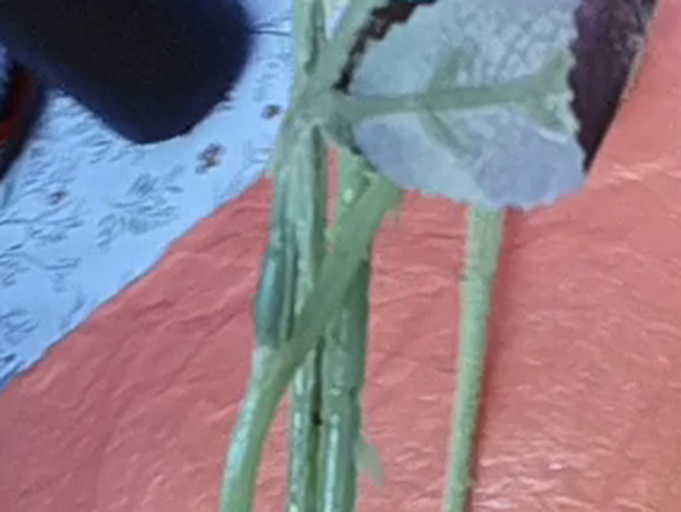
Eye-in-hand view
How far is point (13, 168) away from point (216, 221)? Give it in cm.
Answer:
23.1cm.
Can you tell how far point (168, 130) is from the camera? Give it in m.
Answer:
0.408m.
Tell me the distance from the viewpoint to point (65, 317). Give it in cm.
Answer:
40.6cm.
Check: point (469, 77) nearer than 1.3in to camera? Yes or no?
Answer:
No.
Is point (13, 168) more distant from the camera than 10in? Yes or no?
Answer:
Yes.
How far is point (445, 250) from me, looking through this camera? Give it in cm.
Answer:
28.6cm.
